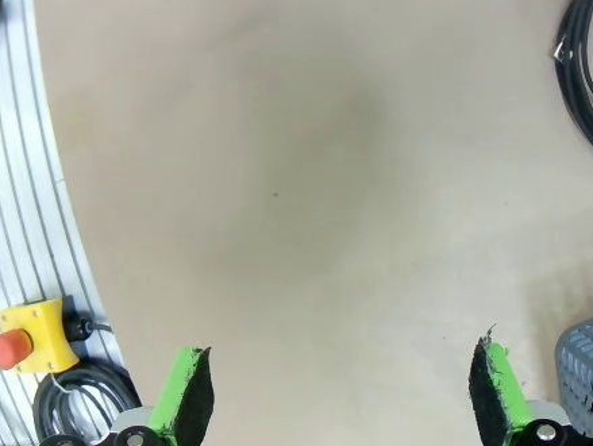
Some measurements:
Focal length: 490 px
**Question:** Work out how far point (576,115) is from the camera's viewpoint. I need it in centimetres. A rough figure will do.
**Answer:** ~29 centimeters

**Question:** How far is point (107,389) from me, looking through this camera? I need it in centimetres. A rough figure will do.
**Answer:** ~49 centimeters

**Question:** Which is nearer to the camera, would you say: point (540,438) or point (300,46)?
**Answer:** point (540,438)

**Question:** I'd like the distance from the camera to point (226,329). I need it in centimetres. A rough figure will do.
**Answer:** ~33 centimeters

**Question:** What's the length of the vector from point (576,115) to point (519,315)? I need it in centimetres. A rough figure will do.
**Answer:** ~14 centimeters

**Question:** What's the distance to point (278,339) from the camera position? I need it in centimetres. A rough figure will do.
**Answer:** ~33 centimeters

